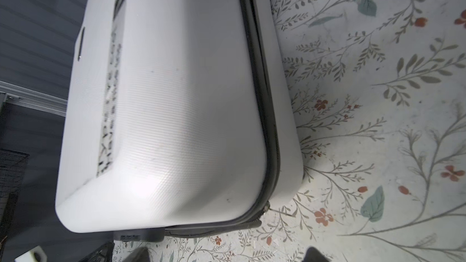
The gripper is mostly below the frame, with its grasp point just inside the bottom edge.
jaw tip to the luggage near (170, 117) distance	7.3 centimeters
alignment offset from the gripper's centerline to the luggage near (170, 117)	2.8 centimeters left, then 5.7 centimeters up
